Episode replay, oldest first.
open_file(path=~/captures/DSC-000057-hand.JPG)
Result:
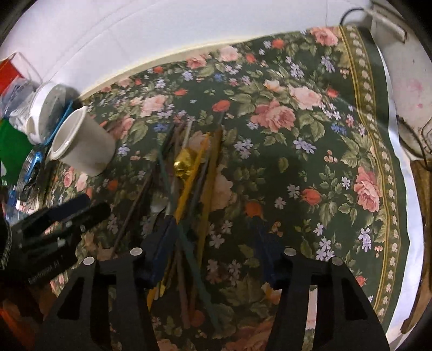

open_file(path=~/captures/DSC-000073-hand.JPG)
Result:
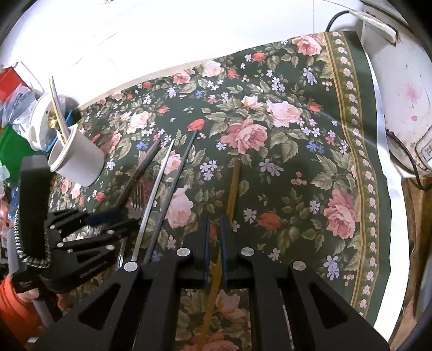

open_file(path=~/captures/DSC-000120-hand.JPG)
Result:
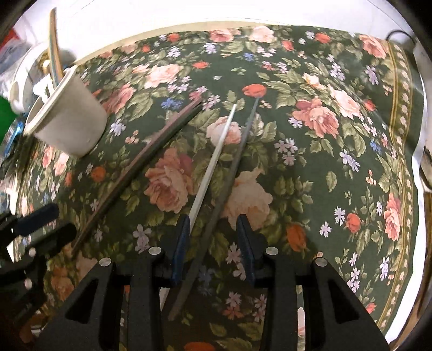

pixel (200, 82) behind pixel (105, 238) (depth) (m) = 0.047
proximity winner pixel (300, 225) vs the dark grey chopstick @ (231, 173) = pixel (300, 225)
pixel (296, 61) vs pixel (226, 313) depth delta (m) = 0.080
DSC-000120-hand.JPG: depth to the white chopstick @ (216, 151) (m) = 0.149
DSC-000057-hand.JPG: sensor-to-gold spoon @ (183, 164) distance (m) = 0.187
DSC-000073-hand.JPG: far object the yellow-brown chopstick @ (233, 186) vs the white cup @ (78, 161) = white cup
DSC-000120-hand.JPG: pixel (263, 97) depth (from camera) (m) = 0.164
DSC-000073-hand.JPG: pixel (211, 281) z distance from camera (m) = 0.148
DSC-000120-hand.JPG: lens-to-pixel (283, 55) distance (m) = 0.189
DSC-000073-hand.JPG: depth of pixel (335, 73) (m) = 0.146
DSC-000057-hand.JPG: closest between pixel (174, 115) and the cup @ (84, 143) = cup @ (84, 143)
